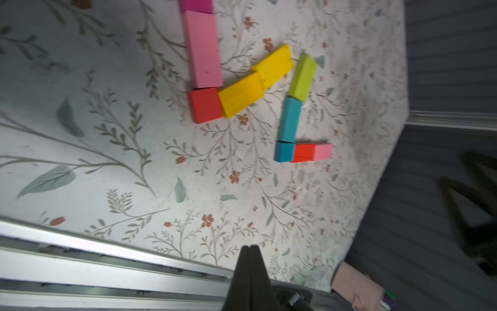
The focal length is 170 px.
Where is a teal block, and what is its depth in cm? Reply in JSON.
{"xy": [292, 105], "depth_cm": 25.6}
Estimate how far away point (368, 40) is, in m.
0.379
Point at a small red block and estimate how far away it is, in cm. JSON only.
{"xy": [202, 97], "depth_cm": 17.5}
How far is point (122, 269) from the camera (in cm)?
17.7
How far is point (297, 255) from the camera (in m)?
0.392
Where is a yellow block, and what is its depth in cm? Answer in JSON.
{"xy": [277, 65], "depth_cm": 22.3}
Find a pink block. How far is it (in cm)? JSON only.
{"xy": [199, 23], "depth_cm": 15.9}
